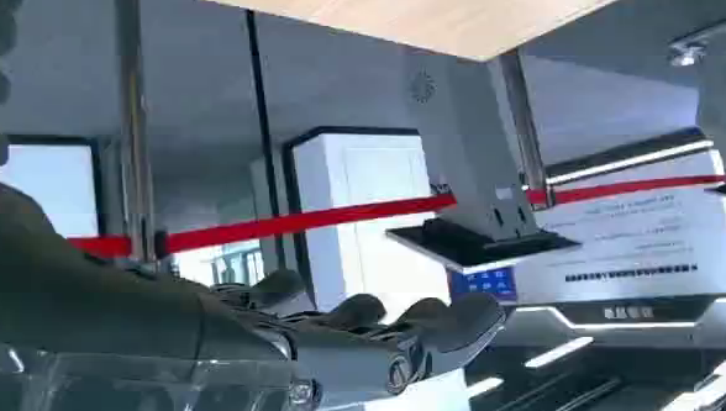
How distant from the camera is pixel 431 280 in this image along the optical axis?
12.671 feet

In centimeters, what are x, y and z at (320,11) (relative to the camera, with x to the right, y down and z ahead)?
(-3.8, -17.4, 47.0)

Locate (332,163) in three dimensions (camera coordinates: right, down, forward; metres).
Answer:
(-0.202, -0.286, 3.587)

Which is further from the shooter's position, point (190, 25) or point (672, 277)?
point (672, 277)

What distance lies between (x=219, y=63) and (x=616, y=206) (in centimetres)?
586.8

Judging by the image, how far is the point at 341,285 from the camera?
3.535m

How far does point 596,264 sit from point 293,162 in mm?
4760

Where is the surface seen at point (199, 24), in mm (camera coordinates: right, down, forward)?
(-615, -684, 1977)

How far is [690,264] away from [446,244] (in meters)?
6.050

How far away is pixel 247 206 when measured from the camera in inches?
168.87

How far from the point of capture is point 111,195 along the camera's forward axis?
2939 mm

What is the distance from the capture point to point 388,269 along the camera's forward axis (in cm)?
366.3

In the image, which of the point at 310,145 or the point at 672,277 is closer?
the point at 310,145

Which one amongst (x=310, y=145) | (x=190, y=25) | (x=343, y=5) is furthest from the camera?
(x=310, y=145)

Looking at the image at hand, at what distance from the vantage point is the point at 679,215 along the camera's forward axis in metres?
6.217

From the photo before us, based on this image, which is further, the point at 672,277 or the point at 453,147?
the point at 672,277

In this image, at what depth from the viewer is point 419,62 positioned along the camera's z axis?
1.534m

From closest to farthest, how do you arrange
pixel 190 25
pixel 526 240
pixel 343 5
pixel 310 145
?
pixel 343 5 → pixel 526 240 → pixel 190 25 → pixel 310 145

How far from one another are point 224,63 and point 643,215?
19.195ft

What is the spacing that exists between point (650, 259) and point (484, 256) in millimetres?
6121

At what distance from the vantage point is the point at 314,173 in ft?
12.122

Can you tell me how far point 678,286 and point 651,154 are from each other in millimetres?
1627

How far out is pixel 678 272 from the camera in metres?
6.269
